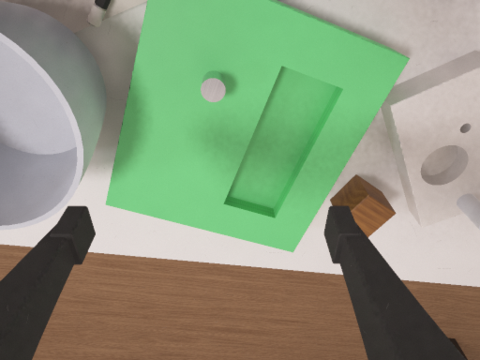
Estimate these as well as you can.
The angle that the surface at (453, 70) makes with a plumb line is 0°.
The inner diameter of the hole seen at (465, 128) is 0.8 cm.
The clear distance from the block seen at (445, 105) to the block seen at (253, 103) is 0.9 cm.
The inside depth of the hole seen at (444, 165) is 1.5 cm.
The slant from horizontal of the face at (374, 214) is 0°.
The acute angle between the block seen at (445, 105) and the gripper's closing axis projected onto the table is 64°.
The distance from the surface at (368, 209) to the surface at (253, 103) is 12.8 cm.
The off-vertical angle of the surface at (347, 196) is 0°.
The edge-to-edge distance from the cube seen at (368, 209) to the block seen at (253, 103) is 2.1 cm.
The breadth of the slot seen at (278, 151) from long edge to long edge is 4.4 cm.
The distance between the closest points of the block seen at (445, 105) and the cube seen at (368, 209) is 1.8 cm.
